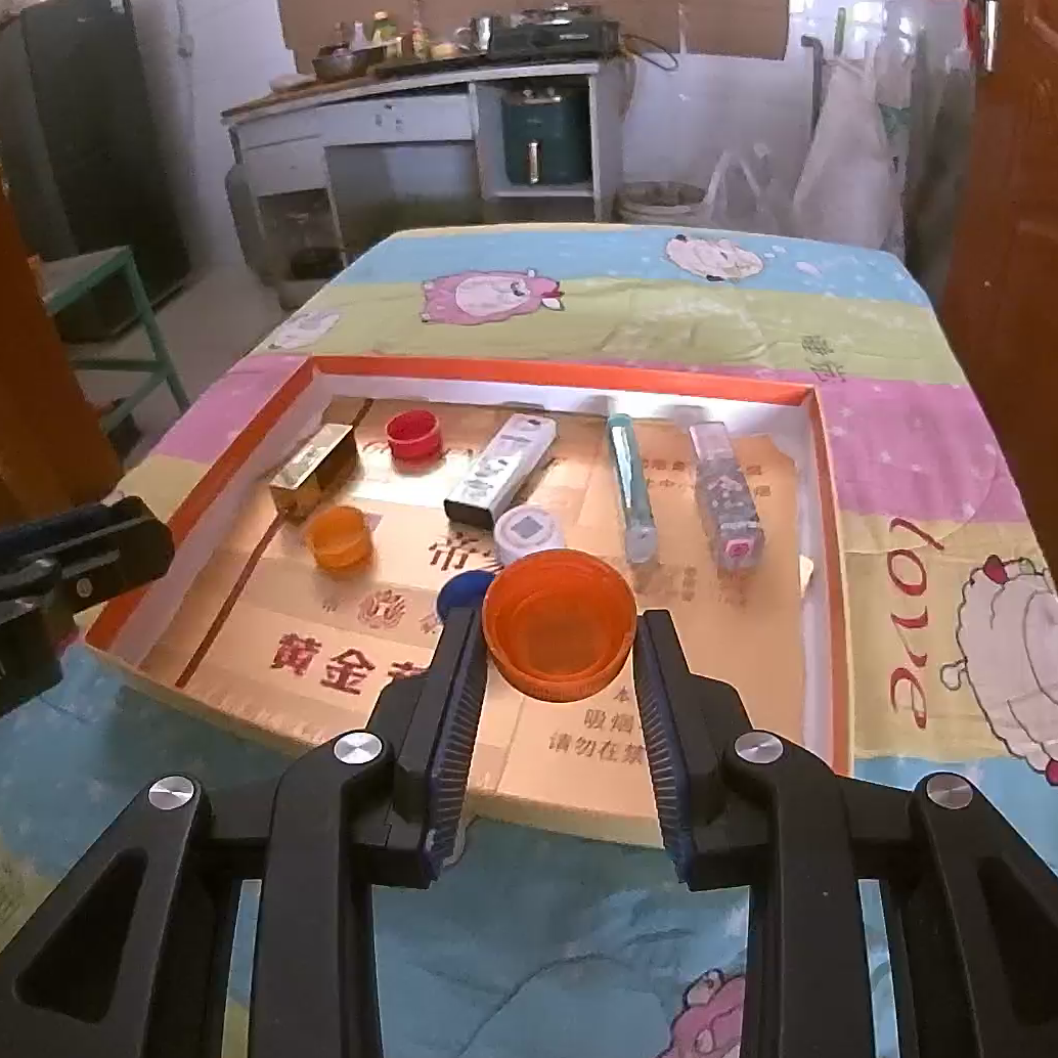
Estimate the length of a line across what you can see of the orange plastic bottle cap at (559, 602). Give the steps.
True size: about 3.1 cm
Opposite edges: (559, 548), (559, 701)
Size in pixels = 701 - 548 = 153 px
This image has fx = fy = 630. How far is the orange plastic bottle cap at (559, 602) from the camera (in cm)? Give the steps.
Depth = focal length * true size / size in pixels = 630 * 3.1 / 153 = 12.8 cm
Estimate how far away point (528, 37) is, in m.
1.329
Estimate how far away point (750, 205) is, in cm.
119.7
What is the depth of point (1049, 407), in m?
0.590
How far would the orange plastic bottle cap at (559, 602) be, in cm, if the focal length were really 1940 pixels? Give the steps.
Depth = focal length * true size / size in pixels = 1940 * 3.1 / 153 = 39.3 cm
